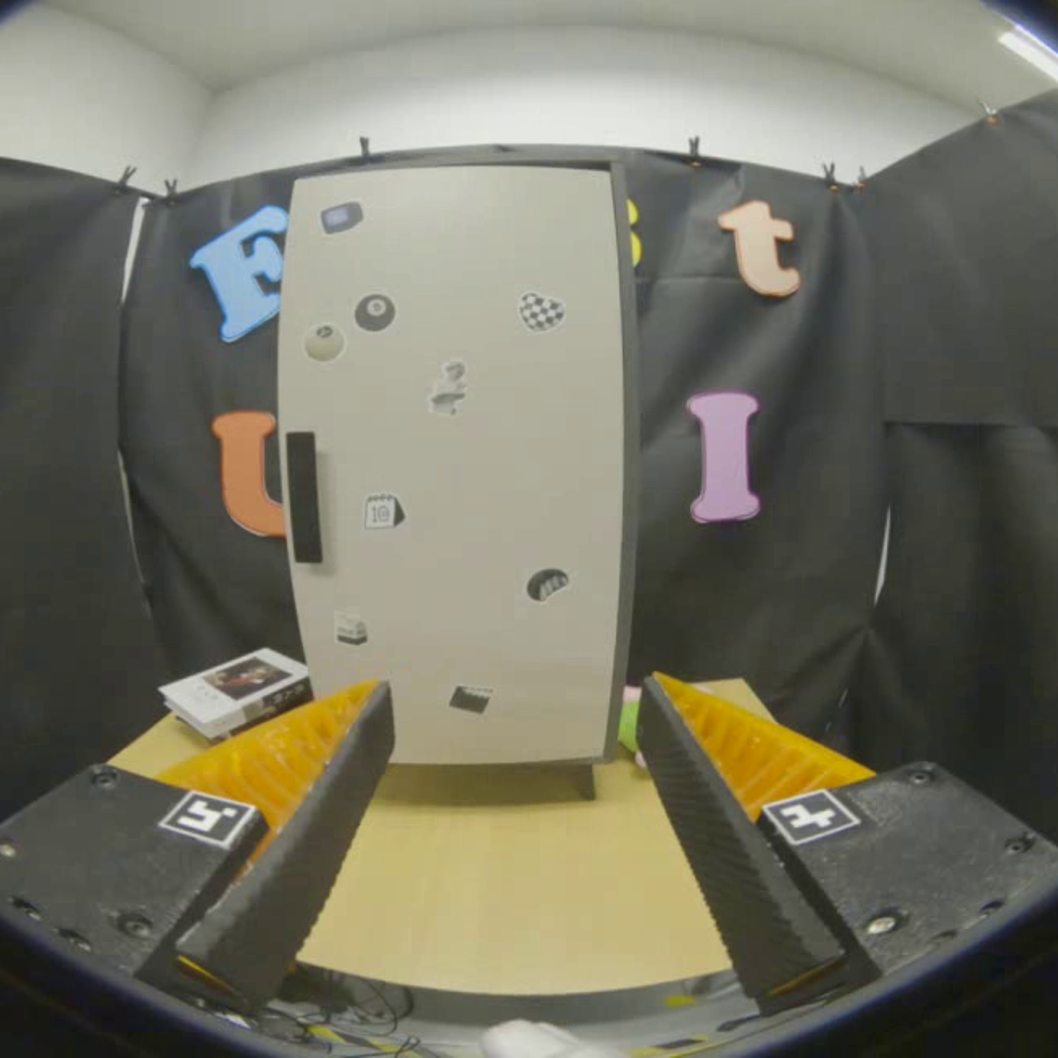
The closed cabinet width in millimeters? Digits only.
388
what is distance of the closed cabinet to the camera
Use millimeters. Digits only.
550
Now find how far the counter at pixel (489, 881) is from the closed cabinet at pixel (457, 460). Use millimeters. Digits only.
582
